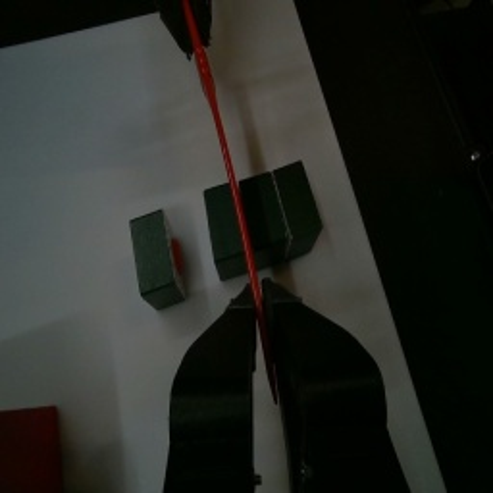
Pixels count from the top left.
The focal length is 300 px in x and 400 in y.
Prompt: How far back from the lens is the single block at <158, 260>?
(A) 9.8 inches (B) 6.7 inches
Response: (B) 6.7 inches

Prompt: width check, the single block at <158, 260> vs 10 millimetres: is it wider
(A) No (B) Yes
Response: (B) Yes

